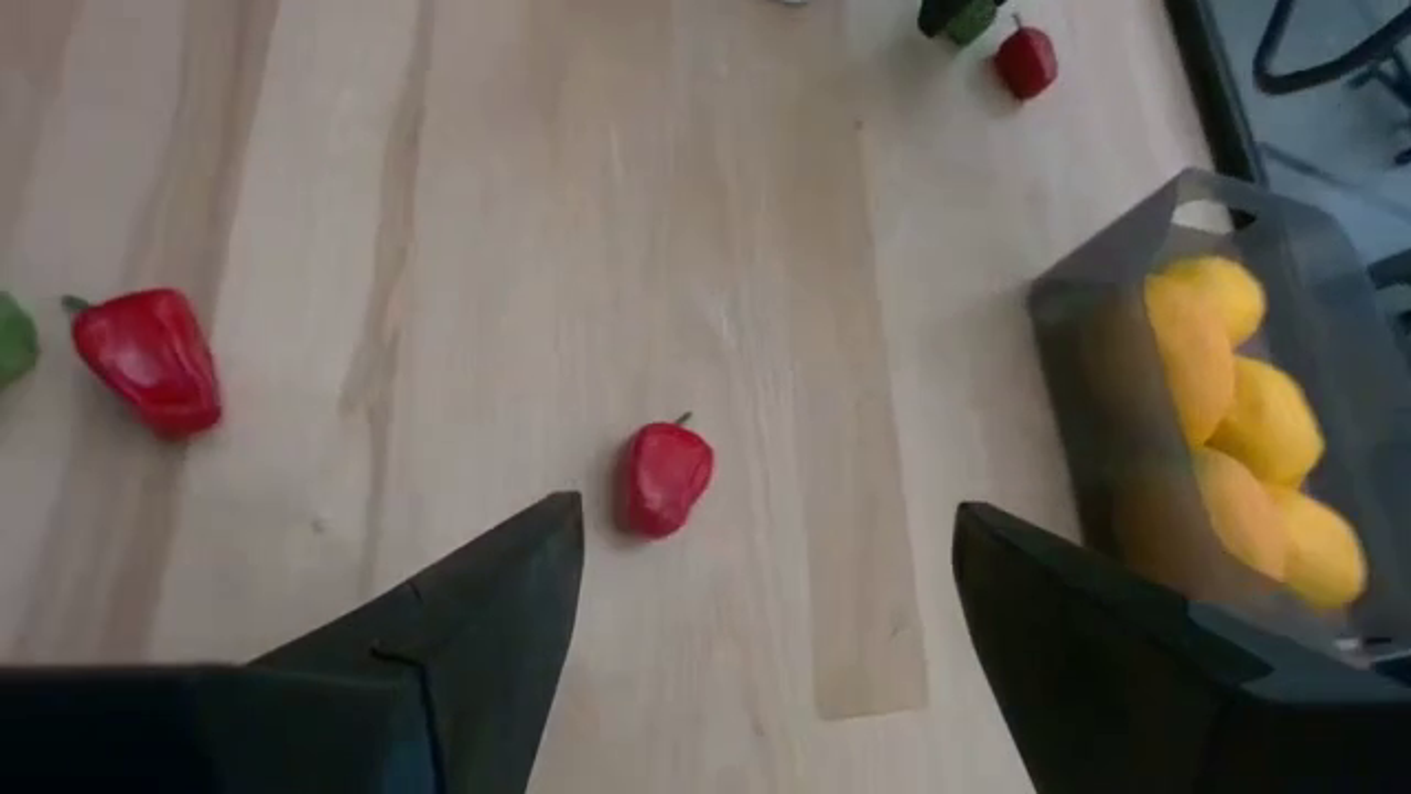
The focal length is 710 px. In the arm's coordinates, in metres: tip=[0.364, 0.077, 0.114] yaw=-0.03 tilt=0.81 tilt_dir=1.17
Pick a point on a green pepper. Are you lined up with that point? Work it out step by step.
Green pepper: at (16, 327)
Spot straight below the gripper: (593, 605)
Error right in the picture ≈ -0.149 m
Error up in the picture ≈ 0.055 m
Picture right, in the arm's axes = (cos(yaw), sin(yaw)) = (cos(-0.03), sin(-0.03)) = (1.000, -0.030)
Picture up, in the arm's axes = (-sin(yaw), cos(yaw)) = (0.030, 1.000)
Move = error right × picture right + error up × picture up = -0.149 × (1.000, -0.030) + 0.055 × (0.030, 1.000) = (-0.147, 0.059) m
New position = tip + move = (0.364, 0.077) + (-0.147, 0.059) = (0.217, 0.136) m
Length of the move = √((-0.147)² + 0.059²) = 0.158 m
Lined up (within 0.02 m)? 0.158 ≥ 0.02, so no
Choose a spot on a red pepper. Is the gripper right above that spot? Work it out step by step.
Red pepper: at (139, 340)
Spot straight below the gripper: (593, 605)
Error right in the picture ≈ -0.122 m
Error up in the picture ≈ 0.052 m
Picture right, in the arm's axes = (cos(yaw), sin(yaw)) = (cos(-0.03), sin(-0.03)) = (1.000, -0.030)
Picture up, in the arm's axes = (-sin(yaw), cos(yaw)) = (0.030, 1.000)
Move = error right × picture right + error up × picture up = -0.122 × (1.000, -0.030) + 0.052 × (0.030, 1.000) = (-0.120, 0.056) m
New position = tip + move = (0.364, 0.077) + (-0.120, 0.056) = (0.244, 0.133) m
Length of the move = √((-0.120)² + 0.056²) = 0.132 m
Lined up (within 0.02 m)? 0.132 ≥ 0.02, so no
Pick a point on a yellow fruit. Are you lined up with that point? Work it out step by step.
Yellow fruit: at (1218, 276)
Spot straight below the gripper: (593, 605)
Error right in the picture ≈ 0.283 m
Error up in the picture ≈ 0.160 m
Picture right, in the arm's axes = (cos(yaw), sin(yaw)) = (cos(-0.03), sin(-0.03)) = (1.000, -0.030)
Picture up, in the arm's axes = (-sin(yaw), cos(yaw)) = (0.030, 1.000)
Move = error right × picture right + error up × picture up = 0.283 × (1.000, -0.030) + 0.160 × (0.030, 1.000) = (0.288, 0.152) m
New position = tip + move = (0.364, 0.077) + (0.288, 0.152) = (0.652, 0.229) m
Length of the move = √(0.288² + 0.152²) = 0.326 m
Lined up (within 0.02 m)? 0.326 ≥ 0.02, so no
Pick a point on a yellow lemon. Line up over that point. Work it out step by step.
Yellow lemon: at (1326, 574)
Spot straight below the gripper: (593, 605)
Error right in the picture ≈ 0.309 m
Error up in the picture ≈ 0.021 m
Picture right, in the arm's axes = (cos(yaw), sin(yaw)) = (cos(-0.03), sin(-0.03)) = (1.000, -0.030)
Picture up, in the arm's axes = (-sin(yaw), cos(yaw)) = (0.030, 1.000)
Move = error right × picture right + error up × picture up = 0.309 × (1.000, -0.030) + 0.021 × (0.030, 1.000) = (0.310, 0.012) m
New position = tip + move = (0.364, 0.077) + (0.310, 0.012) = (0.674, 0.089) m
Length of the move = √(0.310² + 0.012²) = 0.310 m
Lined up to begin with (within 0.02 m)? 0.310 ≥ 0.02, so no
